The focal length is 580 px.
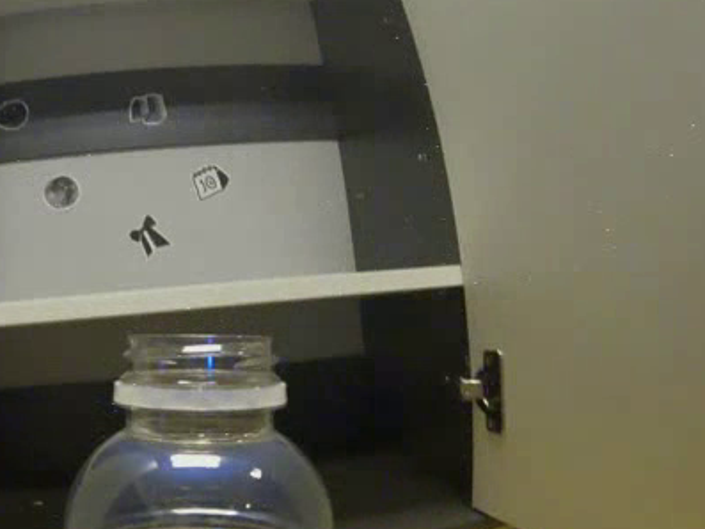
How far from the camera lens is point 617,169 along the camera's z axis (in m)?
0.26

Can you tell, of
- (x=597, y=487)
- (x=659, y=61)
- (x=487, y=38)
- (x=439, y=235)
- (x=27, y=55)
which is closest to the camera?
(x=659, y=61)

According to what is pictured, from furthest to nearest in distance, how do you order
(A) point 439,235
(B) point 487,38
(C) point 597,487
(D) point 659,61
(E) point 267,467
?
(A) point 439,235 > (B) point 487,38 > (C) point 597,487 > (D) point 659,61 > (E) point 267,467

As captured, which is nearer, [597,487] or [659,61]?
[659,61]

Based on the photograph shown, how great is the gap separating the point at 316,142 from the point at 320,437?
15.01 inches

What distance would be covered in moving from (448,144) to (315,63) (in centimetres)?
34.0

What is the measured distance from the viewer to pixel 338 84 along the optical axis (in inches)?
25.11

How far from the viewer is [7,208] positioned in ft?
1.75

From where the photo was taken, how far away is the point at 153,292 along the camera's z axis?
0.32m

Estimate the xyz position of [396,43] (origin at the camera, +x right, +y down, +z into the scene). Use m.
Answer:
(0.048, -0.218, 0.470)

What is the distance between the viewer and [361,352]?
63.2 cm

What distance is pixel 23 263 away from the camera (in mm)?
536

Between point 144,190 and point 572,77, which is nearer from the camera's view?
point 572,77

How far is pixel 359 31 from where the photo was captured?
1.790 ft

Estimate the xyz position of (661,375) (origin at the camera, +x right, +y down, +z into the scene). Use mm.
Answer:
(151, 53, 241)

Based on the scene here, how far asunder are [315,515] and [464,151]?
0.33 metres

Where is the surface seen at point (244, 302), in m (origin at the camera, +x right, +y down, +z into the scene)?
(-0.064, 0.026, 0.338)

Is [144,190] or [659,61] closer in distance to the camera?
[659,61]

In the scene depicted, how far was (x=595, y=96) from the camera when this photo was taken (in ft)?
0.87

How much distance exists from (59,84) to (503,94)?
1.602 ft

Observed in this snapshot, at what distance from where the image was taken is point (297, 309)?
612mm

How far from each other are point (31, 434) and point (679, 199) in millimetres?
597

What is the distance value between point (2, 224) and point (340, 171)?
1.272 ft
